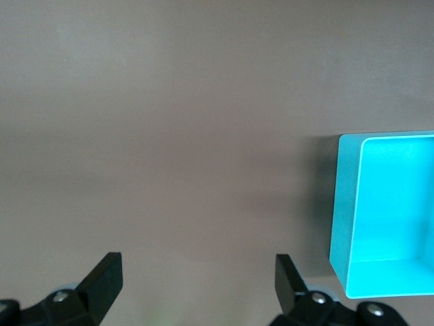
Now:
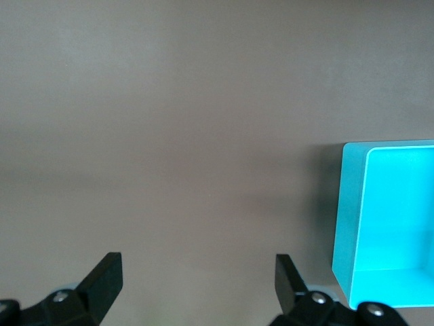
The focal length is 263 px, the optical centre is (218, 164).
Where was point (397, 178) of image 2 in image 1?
[393, 170]
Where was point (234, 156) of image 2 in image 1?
[231, 149]
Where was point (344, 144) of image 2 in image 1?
[340, 135]
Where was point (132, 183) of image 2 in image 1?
[131, 176]
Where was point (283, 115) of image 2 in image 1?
[279, 108]
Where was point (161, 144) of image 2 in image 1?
[158, 137]
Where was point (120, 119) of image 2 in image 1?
[118, 113]
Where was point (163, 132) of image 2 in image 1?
[161, 125]
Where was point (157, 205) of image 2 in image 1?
[156, 198]
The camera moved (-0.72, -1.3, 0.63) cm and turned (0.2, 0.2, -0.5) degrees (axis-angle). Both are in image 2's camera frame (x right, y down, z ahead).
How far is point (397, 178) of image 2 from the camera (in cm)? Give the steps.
Same point in image 1: (393, 170)
Lens distortion: small
With the camera's turn undone = (393, 170) rotated by (-0.2, -0.2, 0.5) degrees = (392, 172)
Shift in y = 172 − 178 = -6 px, too small to triangulate
Depth ≈ 54.6 cm
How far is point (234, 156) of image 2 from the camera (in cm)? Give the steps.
Same point in image 1: (231, 149)
Lens distortion: small
With the camera's turn undone = (231, 149) rotated by (-0.2, -0.2, 0.5) degrees = (230, 150)
Shift in y = 150 − 156 = -6 px, too small to triangulate
Depth ≈ 52.8 cm
